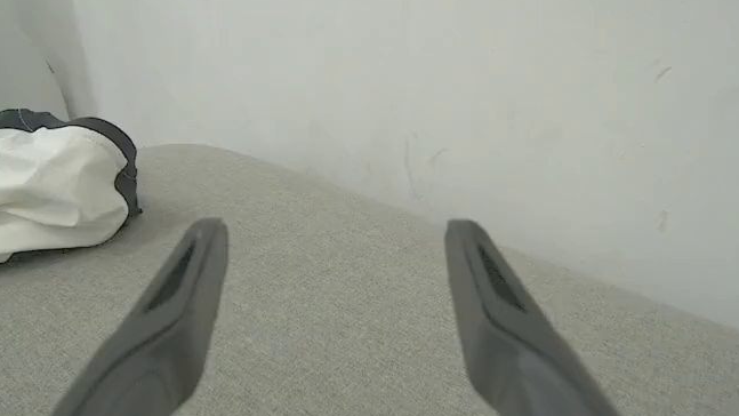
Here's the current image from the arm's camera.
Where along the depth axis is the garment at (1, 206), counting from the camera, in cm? Approx. 38.6 centimeters.
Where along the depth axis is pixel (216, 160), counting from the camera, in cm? Approx. 59.9 centimeters.
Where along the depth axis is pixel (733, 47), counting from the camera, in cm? Approx. 41.8 centimeters.
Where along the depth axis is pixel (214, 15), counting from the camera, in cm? Approx. 75.2 centimeters.
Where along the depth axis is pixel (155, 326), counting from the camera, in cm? Approx. 8.5 centimeters.
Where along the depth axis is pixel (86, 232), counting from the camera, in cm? Approx. 40.2 centimeters.
